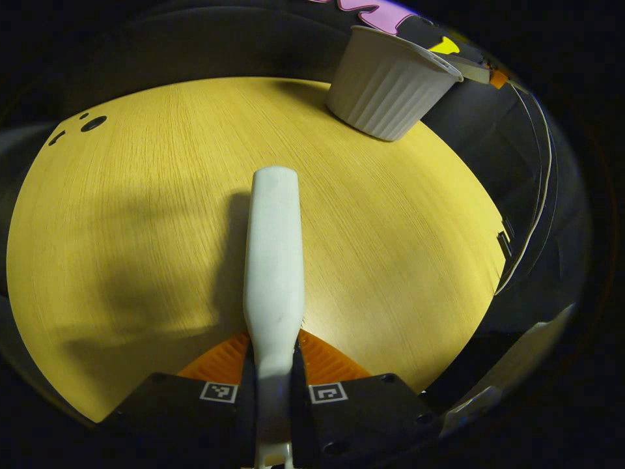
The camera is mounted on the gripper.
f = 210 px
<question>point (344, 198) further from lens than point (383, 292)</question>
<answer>Yes</answer>
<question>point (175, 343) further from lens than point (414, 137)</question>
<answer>No</answer>
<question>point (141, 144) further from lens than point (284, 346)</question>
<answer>Yes</answer>
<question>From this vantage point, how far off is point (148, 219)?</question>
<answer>About 105 millimetres</answer>
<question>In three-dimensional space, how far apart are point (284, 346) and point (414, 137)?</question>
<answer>About 434 millimetres</answer>
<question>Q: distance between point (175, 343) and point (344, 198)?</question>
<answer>About 173 millimetres</answer>
